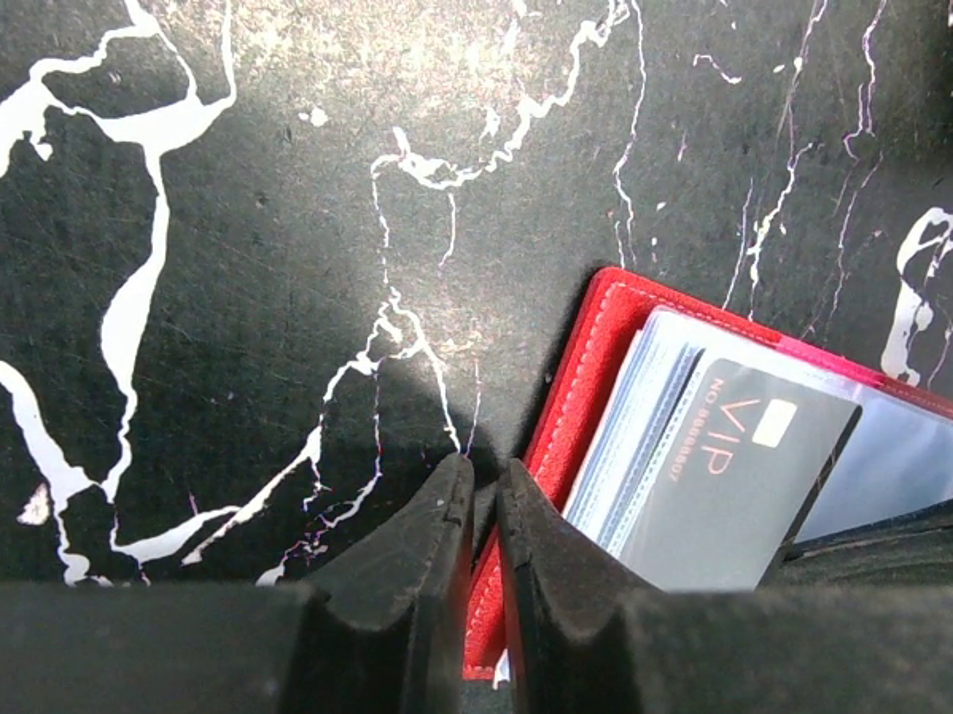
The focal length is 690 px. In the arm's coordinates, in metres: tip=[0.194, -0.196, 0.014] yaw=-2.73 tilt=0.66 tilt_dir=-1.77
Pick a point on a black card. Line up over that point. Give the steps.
Black card: pixel (759, 430)
Where the gripper would land: (476, 465)
Gap right in the image ≈ 0.068 m
Gap up in the image ≈ 0.003 m
Image right, in the arm's axes = (cos(yaw), sin(yaw)) = (cos(-2.73), sin(-2.73)) = (-0.916, -0.400)
Image up, in the arm's axes = (-sin(yaw), cos(yaw)) = (0.400, -0.916)
Move = gap right * image right + gap up * image up = 0.068 * (-0.916, -0.400) + 0.003 * (0.400, -0.916) = (-0.061, -0.030) m
Goal = tip + move = (0.194, -0.196) + (-0.061, -0.030) = (0.133, -0.226) m
Distance to move = sqrt((-0.061)^2 + (-0.030)^2) = 0.068 m
Lined up before moving (within 0.02 m)? 0.068 >= 0.02, so no
